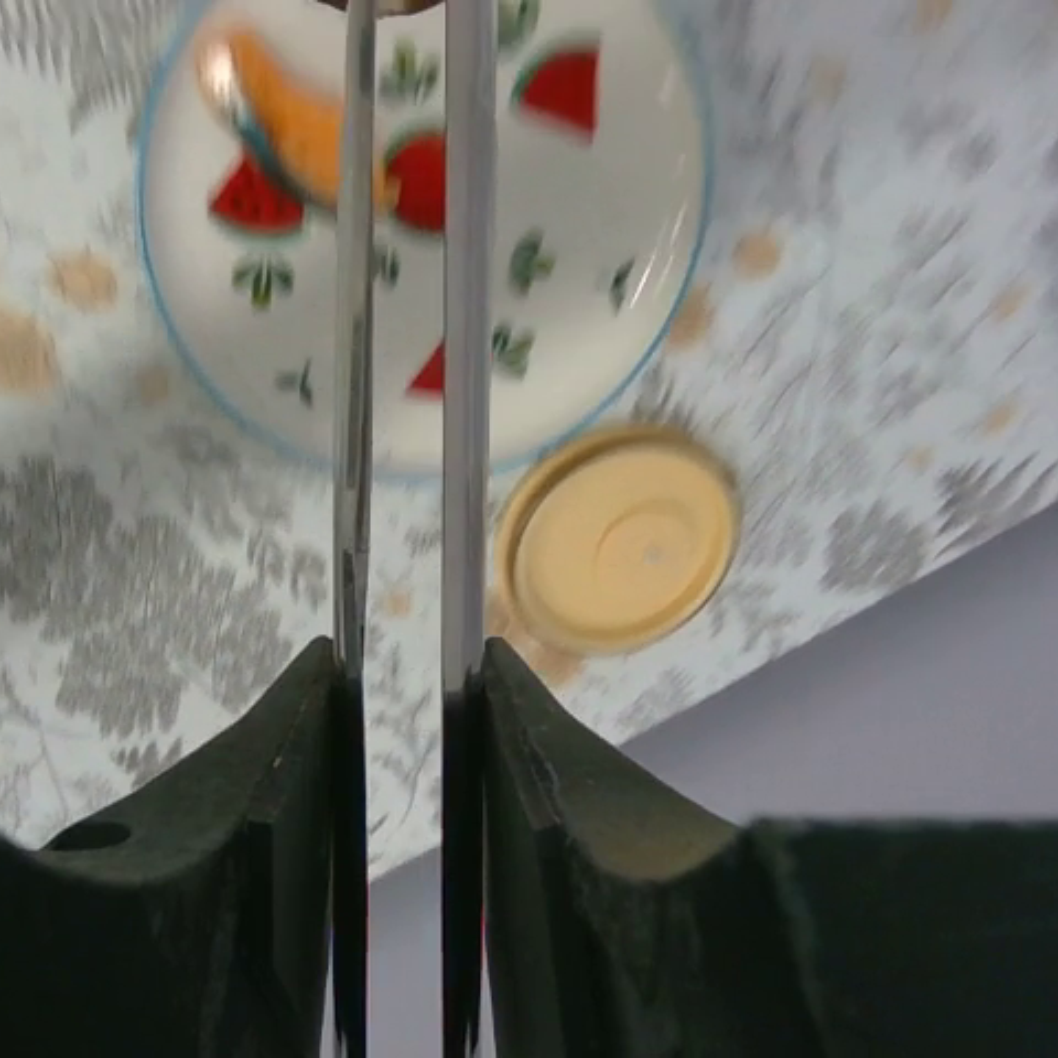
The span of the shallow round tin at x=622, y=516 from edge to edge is 111 mm.
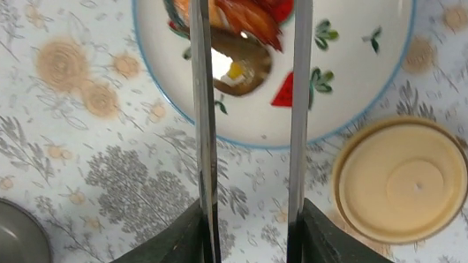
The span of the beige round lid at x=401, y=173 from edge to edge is 110 mm.
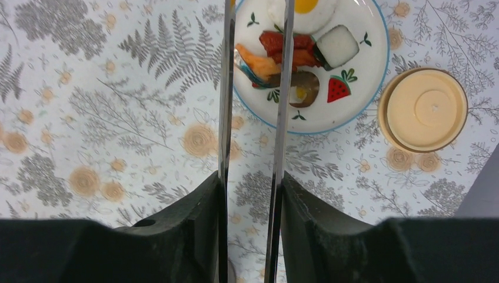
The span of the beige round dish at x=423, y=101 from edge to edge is 114 mm.
